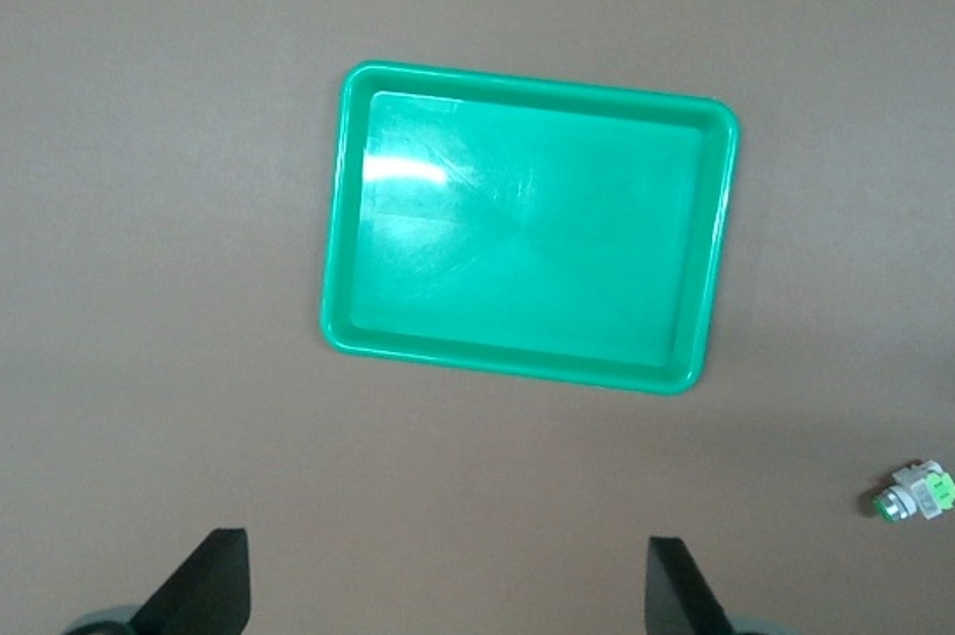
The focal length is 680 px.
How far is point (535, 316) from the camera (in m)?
0.613
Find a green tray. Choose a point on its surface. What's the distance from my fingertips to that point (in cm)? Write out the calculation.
Where the fingertips would meet: at (448, 575), depth ~ 16.4 cm
Green tray: at (529, 229), depth ~ 60.4 cm
Forward = object depth - fingertip depth = 60.4 - 16.4 = 44.0 cm
Right of the fingertips ~ 4.5 cm
Down from the fingertips ~ -14.3 cm
Distance = sqrt(forward**2 + right**2 + down**2) = sqrt(44.0**2 + 4.5**2 + (-14.3)**2) = 46.5 cm
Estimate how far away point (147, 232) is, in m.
0.618
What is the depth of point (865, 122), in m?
0.579
